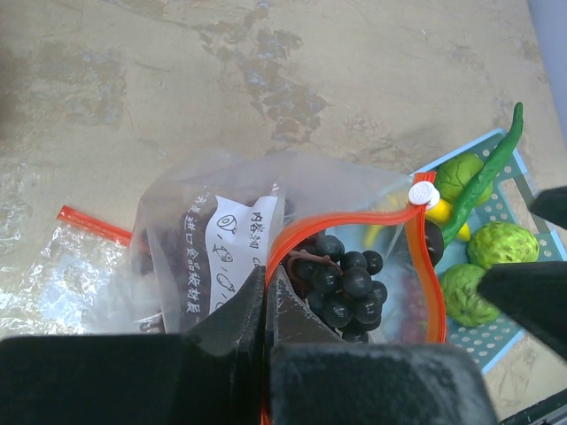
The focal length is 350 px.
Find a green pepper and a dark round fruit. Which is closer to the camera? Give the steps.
Green pepper: pixel (499, 158), depth: about 39.0 cm
Dark round fruit: pixel (355, 279), depth: about 20.1 cm
Depths: 20.1 < 39.0
Answer: dark round fruit
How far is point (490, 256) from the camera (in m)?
0.410
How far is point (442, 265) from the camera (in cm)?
44.4
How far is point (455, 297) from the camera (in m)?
0.390
